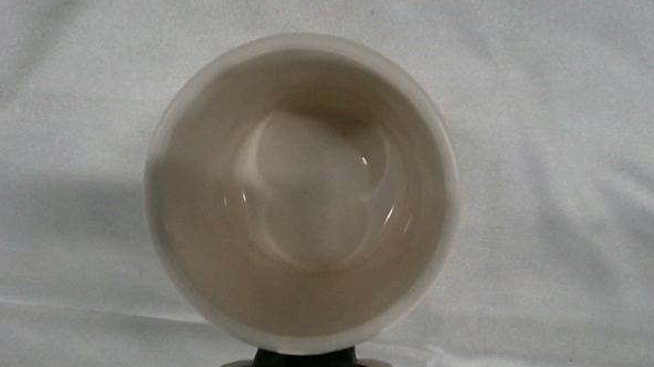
Depth aside, aligning with the mug at column 303, row 191 needs a move of 0.5 centimeters to the left and 5.1 centimeters up.
The distance between the lens and the mug at column 303, row 191 is 19.9 centimeters.
